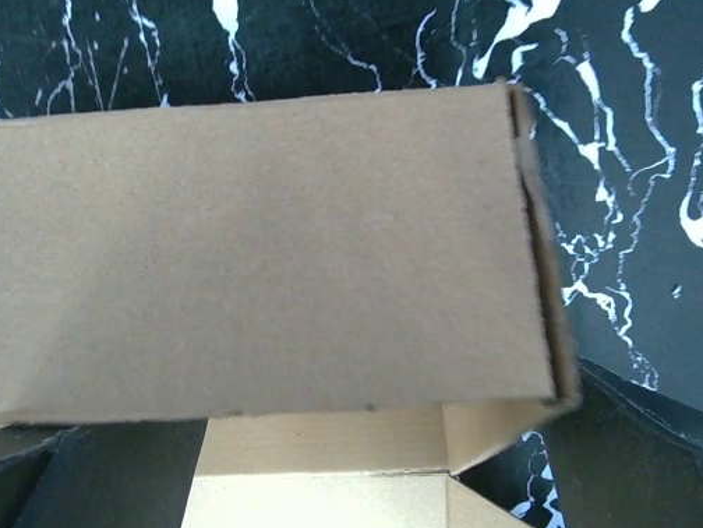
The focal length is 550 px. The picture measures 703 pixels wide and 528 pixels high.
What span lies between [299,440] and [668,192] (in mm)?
208

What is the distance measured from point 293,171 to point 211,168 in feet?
0.045

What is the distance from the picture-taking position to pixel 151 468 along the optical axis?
109mm

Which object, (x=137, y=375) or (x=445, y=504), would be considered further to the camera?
(x=445, y=504)

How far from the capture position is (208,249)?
87 millimetres

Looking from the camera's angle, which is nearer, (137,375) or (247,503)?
(137,375)

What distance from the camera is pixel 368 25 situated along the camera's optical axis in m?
0.234

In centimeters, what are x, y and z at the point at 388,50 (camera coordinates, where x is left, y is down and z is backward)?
(-1.6, -9.1, -23.5)

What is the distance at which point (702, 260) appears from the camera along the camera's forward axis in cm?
24.9

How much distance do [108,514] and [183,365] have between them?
33 mm

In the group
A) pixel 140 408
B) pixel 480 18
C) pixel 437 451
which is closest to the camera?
pixel 140 408

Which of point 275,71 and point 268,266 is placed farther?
point 275,71

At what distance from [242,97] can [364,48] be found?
0.189 ft

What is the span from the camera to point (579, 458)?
0.110 metres

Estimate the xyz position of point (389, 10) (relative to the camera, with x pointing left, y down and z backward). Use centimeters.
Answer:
(-1.6, -10.6, -23.2)

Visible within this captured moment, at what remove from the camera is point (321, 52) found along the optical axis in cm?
23.7

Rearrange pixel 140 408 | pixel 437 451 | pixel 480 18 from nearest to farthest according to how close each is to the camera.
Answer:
pixel 140 408, pixel 480 18, pixel 437 451

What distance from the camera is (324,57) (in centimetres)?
23.8

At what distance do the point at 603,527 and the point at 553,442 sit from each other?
0.030 meters

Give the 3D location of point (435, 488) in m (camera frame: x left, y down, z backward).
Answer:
(-0.041, 0.110, -0.263)

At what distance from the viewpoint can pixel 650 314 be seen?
257 mm

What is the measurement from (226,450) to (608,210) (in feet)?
0.698

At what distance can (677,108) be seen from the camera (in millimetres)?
234
